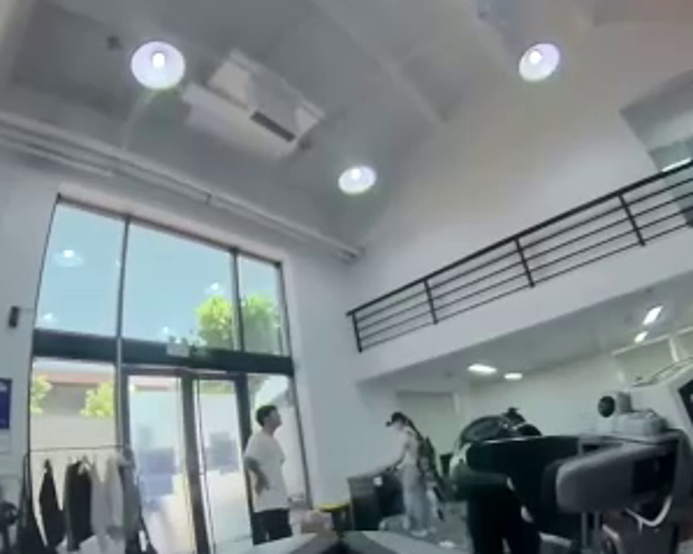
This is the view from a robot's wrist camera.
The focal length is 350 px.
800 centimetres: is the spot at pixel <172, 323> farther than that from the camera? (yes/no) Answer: no
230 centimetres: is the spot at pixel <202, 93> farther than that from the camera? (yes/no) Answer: yes
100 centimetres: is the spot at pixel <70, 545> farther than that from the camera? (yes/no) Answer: yes
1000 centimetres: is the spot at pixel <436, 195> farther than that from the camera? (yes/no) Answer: no
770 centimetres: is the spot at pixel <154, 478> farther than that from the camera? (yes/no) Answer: no
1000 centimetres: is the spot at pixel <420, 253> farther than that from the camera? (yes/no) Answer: no
